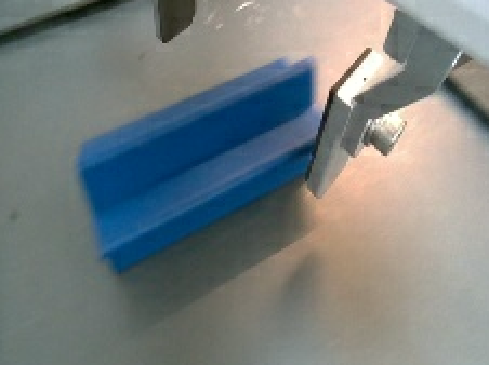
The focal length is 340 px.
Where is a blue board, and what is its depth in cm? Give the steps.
Location: (152, 182)
Edge pixels: (94, 211), (316, 112)
Size in pixels = √((316 - 94)² + (211 - 112)²) = 243 px
Actual size ≈ 9.7 cm
Depth = focal length · actual size / size in pixels = 340 · 9.7 / 243 = 13.6 cm
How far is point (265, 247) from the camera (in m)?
0.15
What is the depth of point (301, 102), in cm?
14.8
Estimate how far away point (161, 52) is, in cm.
21.5
